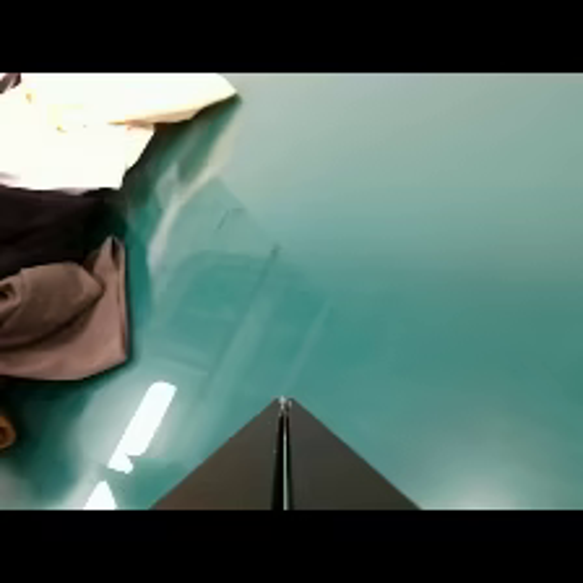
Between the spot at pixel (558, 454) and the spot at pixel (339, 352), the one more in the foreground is the spot at pixel (558, 454).
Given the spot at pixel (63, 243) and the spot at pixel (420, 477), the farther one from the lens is the spot at pixel (63, 243).
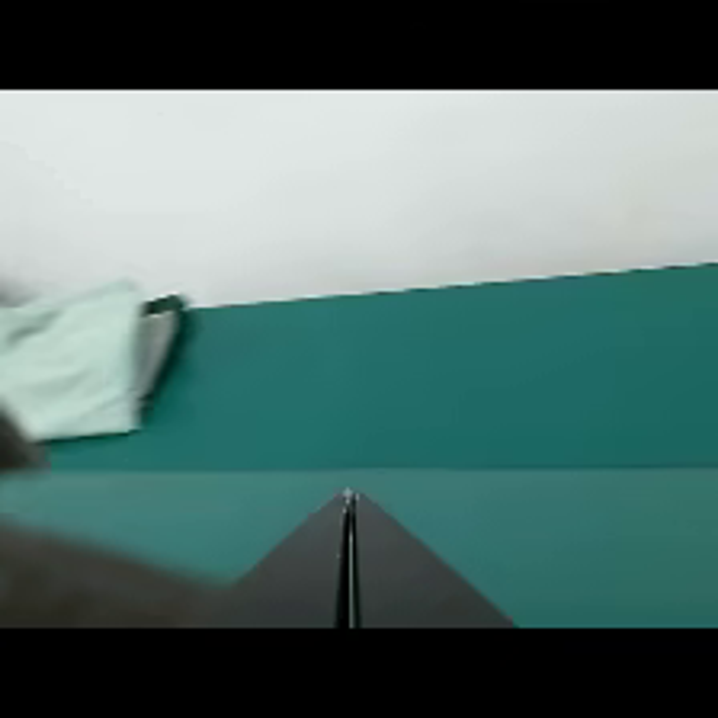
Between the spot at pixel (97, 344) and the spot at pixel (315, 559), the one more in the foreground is the spot at pixel (315, 559).
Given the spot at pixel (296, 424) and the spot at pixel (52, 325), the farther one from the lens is the spot at pixel (52, 325).
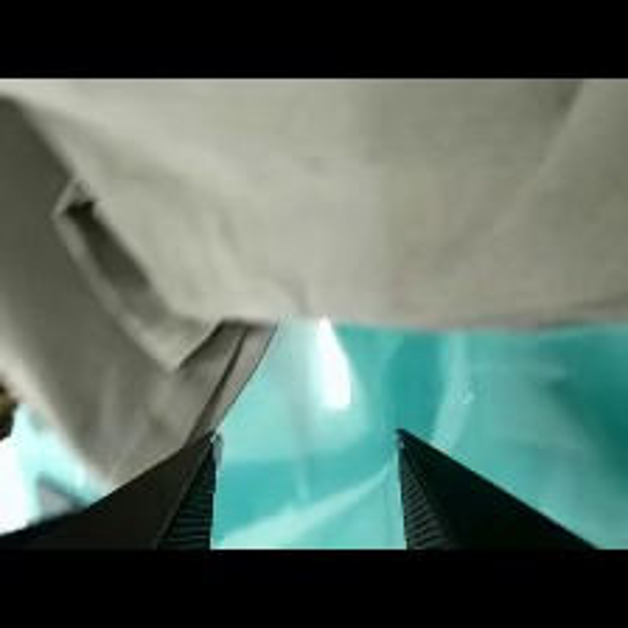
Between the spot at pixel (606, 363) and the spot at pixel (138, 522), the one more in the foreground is the spot at pixel (138, 522).
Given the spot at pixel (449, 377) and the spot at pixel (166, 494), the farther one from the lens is the spot at pixel (449, 377).
